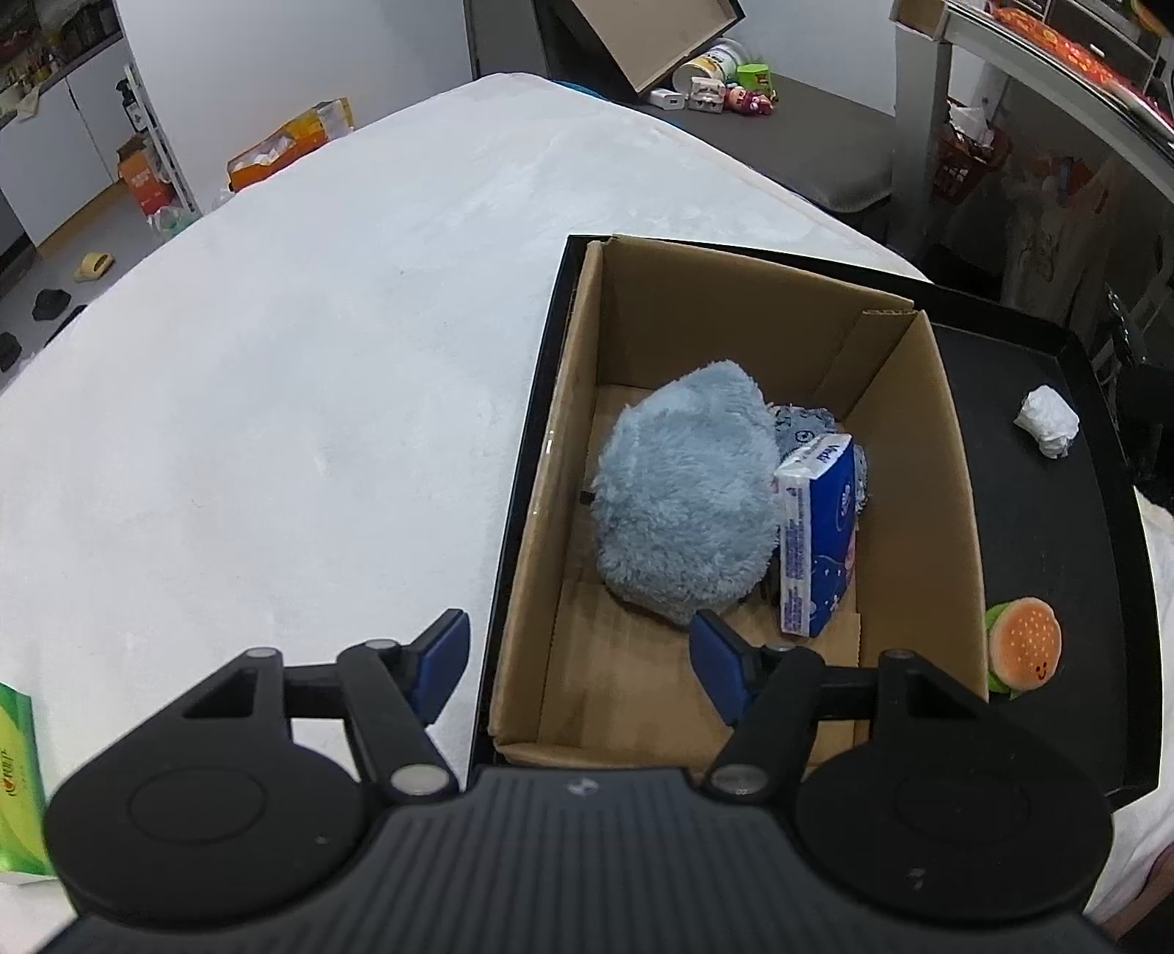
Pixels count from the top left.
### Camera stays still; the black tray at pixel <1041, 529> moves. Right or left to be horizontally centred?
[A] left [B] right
[A] left

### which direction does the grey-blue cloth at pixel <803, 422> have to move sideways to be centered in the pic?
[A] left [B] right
[A] left

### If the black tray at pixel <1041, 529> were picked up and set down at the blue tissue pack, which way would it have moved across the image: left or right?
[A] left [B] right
[A] left

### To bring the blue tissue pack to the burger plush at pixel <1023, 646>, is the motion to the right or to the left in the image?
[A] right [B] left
[A] right

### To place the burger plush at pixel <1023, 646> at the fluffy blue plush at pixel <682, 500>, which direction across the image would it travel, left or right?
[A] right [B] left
[B] left

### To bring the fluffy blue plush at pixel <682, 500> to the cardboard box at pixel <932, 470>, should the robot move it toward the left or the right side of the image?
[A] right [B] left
[A] right

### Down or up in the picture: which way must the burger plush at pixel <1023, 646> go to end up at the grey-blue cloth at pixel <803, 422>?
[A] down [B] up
[B] up

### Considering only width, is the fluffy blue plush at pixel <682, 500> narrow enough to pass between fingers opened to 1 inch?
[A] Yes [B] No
[B] No

